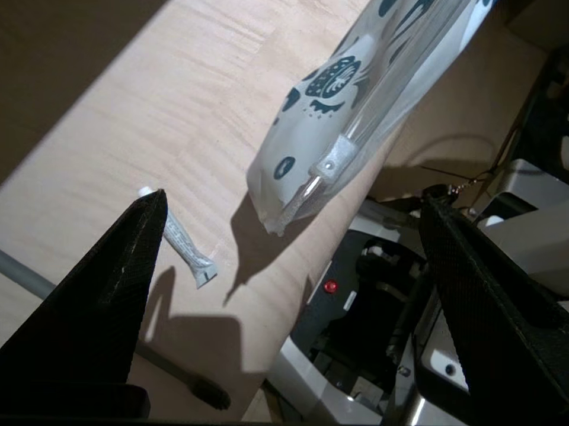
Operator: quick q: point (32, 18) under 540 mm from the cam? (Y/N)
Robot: Y
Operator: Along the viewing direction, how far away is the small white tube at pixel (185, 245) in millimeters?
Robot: 241 mm
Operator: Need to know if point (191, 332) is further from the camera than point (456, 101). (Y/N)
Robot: N
